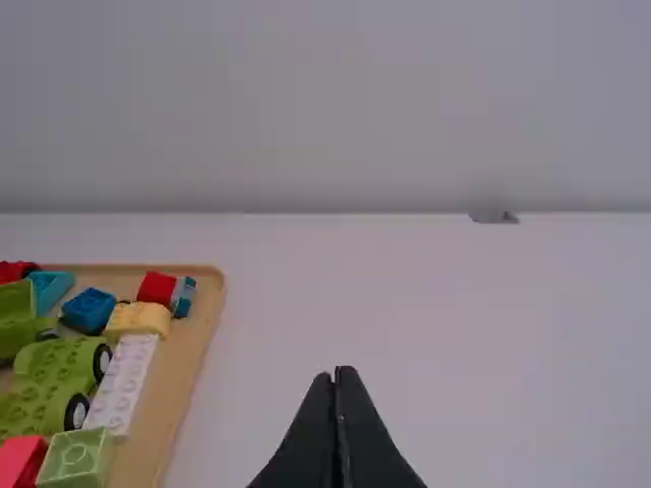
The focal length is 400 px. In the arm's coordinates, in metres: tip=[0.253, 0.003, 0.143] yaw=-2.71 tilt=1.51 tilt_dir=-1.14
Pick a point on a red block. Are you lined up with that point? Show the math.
Red block: pixel (156, 290)
Going straight down, the gripper lands: below the picture
Gap right in the picture ≈ -0.167 m
Gap up in the picture ≈ 0.241 m
Picture right, in the arm's axes = (cos(yaw), sin(yaw)) = (cos(-2.71), sin(-2.71)) = (-0.908, -0.418)
Picture up, in the arm's axes = (-sin(yaw), cos(yaw)) = (0.418, -0.908)
Move = gap right · picture right + gap up · picture up = -0.167 · (-0.908, -0.418) + 0.241 · (0.418, -0.908) = (0.252, -0.149) m
New position = tip + move = (0.253, 0.003) + (0.252, -0.149) = (0.505, -0.146) m
Length of the move = √(0.252² + (-0.149)²) = 0.293 m
Lined up (within 0.02 m)? 0.293 ≥ 0.02, so no
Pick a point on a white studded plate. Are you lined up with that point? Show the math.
White studded plate: pixel (123, 381)
Going straight down, the gripper lands: below the picture
Gap right in the picture ≈ -0.161 m
Gap up in the picture ≈ 0.148 m
Picture right, in the arm's axes = (cos(yaw), sin(yaw)) = (cos(-2.71), sin(-2.71)) = (-0.908, -0.418)
Picture up, in the arm's axes = (-sin(yaw), cos(yaw)) = (0.418, -0.908)
Move = gap right · picture right + gap up · picture up = -0.161 · (-0.908, -0.418) + 0.148 · (0.418, -0.908) = (0.208, -0.067) m
New position = tip + move = (0.253, 0.003) + (0.208, -0.067) = (0.461, -0.064) m
Length of the move = √(0.208² + (-0.067)²) = 0.219 m
Lined up (within 0.02 m)? 0.219 ≥ 0.02, so no
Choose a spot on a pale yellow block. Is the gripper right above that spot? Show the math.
Pale yellow block: pixel (138, 320)
Going straight down, the gripper lands: below the picture
Gap right in the picture ≈ -0.171 m
Gap up in the picture ≈ 0.205 m
Picture right, in the arm's axes = (cos(yaw), sin(yaw)) = (cos(-2.71), sin(-2.71)) = (-0.908, -0.418)
Picture up, in the arm's axes = (-sin(yaw), cos(yaw)) = (0.418, -0.908)
Move = gap right · picture right + gap up · picture up = -0.171 · (-0.908, -0.418) + 0.205 · (0.418, -0.908) = (0.241, -0.115) m
New position = tip + move = (0.253, 0.003) + (0.241, -0.115) = (0.494, -0.112) m
Length of the move = √(0.241² + (-0.115)²) = 0.267 m
Lined up (within 0.02 m)? 0.267 ≥ 0.02, so no
